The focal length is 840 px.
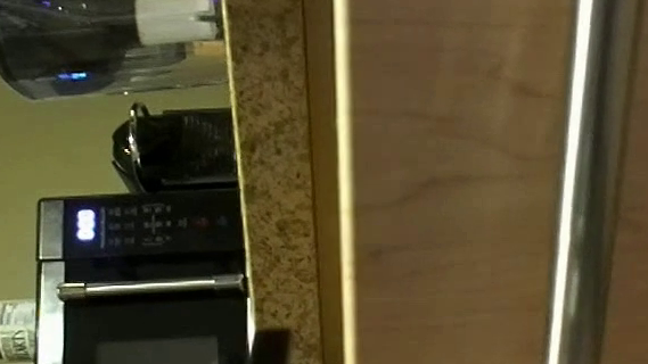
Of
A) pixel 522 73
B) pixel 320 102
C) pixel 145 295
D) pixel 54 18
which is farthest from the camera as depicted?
pixel 145 295

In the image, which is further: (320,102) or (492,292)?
(320,102)

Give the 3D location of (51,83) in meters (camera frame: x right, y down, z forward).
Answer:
(-0.272, -0.097, 0.873)

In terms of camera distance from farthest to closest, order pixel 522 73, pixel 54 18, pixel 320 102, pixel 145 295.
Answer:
pixel 145 295 → pixel 54 18 → pixel 320 102 → pixel 522 73

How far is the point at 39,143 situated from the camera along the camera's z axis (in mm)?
3714

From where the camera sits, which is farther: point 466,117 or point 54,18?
point 54,18

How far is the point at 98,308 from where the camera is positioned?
95.8 cm

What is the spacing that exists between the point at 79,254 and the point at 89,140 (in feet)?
9.54

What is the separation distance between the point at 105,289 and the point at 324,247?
0.54 m

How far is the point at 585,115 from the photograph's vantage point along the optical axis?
0.15 meters

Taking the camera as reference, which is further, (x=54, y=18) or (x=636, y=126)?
(x=54, y=18)

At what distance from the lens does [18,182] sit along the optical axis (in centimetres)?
329.8

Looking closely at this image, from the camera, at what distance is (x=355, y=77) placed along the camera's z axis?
17.4 centimetres

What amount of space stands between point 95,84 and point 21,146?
2.98 meters

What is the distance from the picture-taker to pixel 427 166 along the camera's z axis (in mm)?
181

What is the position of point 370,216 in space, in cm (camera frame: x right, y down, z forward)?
(1.0, 0.8, 18.4)

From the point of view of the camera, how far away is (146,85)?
911 mm

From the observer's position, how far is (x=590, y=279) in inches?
6.15

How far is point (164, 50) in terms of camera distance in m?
0.87

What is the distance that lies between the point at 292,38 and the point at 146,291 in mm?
588

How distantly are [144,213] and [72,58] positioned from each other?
213 mm

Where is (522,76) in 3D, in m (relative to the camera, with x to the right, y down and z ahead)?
(0.041, -0.022, 0.175)

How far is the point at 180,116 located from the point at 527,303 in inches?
37.16
